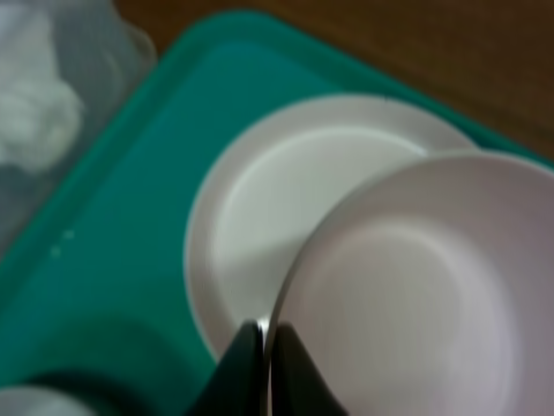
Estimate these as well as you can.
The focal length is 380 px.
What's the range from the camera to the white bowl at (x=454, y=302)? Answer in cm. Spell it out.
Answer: fourteen centimetres
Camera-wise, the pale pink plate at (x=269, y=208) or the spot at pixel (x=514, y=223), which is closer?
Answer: the spot at pixel (x=514, y=223)
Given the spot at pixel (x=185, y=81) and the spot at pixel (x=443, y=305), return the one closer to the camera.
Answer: the spot at pixel (x=443, y=305)
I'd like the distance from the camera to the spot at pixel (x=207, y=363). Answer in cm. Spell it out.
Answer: twenty-one centimetres
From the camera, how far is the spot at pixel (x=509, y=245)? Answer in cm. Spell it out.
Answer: thirteen centimetres
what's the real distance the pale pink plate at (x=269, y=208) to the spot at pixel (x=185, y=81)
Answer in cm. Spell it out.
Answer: eleven centimetres
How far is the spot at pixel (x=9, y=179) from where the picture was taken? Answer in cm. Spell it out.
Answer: twenty-three centimetres
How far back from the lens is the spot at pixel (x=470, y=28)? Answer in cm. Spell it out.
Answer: twenty-six centimetres
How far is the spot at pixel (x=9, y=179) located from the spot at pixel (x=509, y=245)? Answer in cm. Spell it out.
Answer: twenty-seven centimetres
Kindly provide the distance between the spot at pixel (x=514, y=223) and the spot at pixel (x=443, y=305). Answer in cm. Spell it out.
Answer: four centimetres
